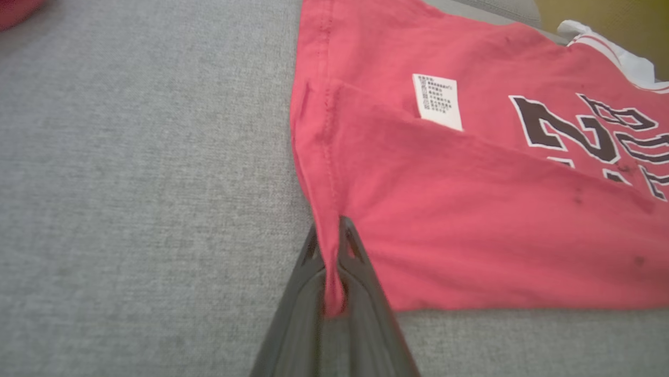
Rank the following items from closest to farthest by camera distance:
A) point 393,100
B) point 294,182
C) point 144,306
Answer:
point 144,306 → point 294,182 → point 393,100

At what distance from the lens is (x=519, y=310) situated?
109mm

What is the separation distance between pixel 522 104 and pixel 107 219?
0.232 m

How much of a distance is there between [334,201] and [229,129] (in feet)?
0.190

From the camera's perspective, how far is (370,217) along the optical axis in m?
0.109

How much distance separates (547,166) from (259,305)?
0.162 meters

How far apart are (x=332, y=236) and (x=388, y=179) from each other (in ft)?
0.146

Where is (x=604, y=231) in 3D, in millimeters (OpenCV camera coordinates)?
(138, 22, 128)

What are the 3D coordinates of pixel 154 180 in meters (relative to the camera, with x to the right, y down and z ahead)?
(-0.069, -0.003, 0.098)

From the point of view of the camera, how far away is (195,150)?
0.108m

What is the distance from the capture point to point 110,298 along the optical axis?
7.8 centimetres

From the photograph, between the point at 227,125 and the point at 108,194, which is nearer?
the point at 108,194

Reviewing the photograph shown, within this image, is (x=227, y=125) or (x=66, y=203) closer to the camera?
(x=66, y=203)

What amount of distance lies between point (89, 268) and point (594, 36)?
1.371 feet

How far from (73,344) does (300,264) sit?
0.072 meters

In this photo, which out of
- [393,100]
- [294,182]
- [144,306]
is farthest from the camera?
[393,100]

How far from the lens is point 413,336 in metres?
0.094

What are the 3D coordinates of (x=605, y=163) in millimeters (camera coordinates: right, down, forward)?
(177, -17, 166)

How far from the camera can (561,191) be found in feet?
0.459

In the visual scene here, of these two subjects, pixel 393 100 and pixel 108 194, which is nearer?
pixel 108 194

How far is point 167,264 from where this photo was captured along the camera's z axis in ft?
0.283

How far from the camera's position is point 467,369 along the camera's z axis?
0.093 m

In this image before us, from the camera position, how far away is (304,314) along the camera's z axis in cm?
6.2
